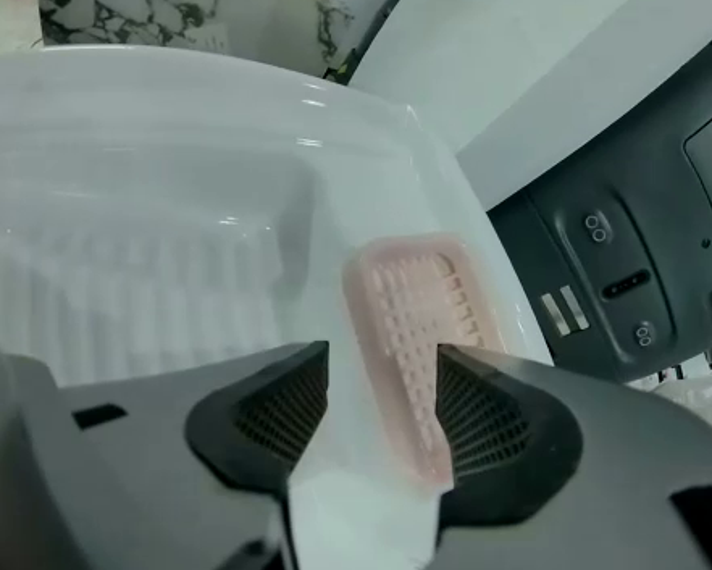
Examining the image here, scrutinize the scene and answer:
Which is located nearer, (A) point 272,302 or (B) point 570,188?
(A) point 272,302

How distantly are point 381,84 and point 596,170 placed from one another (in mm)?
358

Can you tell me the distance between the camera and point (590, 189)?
0.864 feet

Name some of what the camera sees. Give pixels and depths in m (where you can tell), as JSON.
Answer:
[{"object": "soap dish", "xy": [415, 309], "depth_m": 0.133}, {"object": "dark machine", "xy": [688, 212]}]

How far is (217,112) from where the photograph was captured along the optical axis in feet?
0.34

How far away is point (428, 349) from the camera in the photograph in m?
0.13

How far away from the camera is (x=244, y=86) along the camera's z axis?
4.33 inches

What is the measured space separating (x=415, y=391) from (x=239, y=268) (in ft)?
0.40

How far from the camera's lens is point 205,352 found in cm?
12.6

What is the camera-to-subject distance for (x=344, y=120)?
0.15 meters

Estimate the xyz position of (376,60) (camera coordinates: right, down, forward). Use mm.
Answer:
(20, -268, 214)

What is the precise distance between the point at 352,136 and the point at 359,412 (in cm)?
16.8

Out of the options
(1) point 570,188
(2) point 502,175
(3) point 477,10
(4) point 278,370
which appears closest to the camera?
(4) point 278,370

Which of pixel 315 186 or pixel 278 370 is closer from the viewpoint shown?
pixel 278 370

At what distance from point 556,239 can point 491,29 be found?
361 millimetres

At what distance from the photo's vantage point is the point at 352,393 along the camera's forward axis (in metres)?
0.12

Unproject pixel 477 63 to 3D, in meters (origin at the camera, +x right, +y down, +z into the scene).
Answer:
(0.096, -0.172, 0.127)

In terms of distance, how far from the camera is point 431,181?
0.534 ft
